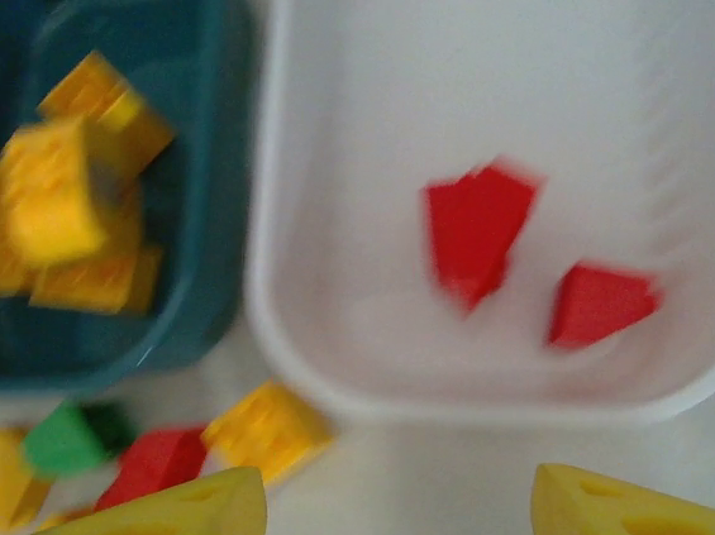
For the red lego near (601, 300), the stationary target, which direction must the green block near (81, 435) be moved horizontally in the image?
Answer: Right
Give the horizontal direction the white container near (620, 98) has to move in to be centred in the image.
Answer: Left
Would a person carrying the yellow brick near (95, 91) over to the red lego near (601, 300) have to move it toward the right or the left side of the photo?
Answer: Right
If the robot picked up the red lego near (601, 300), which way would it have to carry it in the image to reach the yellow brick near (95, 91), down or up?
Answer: Up
